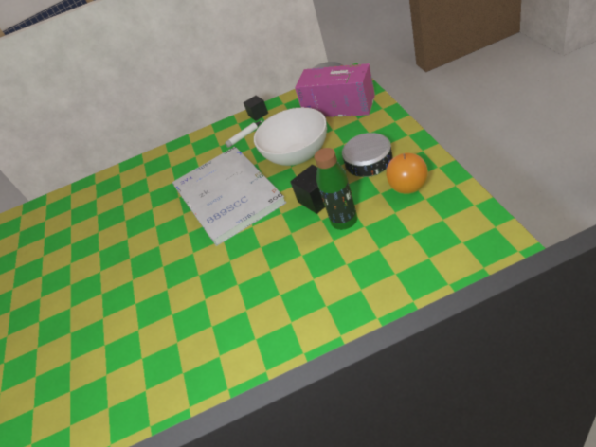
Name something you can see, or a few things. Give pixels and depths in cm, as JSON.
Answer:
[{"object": "bowl", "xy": [291, 135], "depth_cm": 97.4}, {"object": "bottle", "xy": [334, 189], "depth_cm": 72.1}, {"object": "can", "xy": [367, 154], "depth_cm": 83.6}, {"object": "box", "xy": [336, 90], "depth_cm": 95.1}]

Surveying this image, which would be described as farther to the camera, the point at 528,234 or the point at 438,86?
the point at 438,86

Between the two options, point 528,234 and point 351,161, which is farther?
point 351,161

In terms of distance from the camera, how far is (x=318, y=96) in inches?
38.31

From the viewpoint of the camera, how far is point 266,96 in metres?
1.432

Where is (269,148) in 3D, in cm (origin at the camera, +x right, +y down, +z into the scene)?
(-5.4, -14.3, 95.3)

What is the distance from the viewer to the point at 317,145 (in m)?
0.880

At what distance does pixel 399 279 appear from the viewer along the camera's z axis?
686 millimetres

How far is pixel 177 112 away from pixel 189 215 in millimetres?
568

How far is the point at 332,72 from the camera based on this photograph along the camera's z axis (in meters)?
0.975

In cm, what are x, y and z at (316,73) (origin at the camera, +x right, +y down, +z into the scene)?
(3.6, -29.7, 98.9)

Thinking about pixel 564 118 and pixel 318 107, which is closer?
pixel 318 107

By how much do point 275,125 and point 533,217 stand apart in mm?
906

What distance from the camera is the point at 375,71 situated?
2.242 metres

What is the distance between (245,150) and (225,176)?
9.6cm

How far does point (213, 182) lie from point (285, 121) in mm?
183

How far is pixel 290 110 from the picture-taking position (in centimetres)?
95.8

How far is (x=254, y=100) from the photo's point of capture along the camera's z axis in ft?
3.474
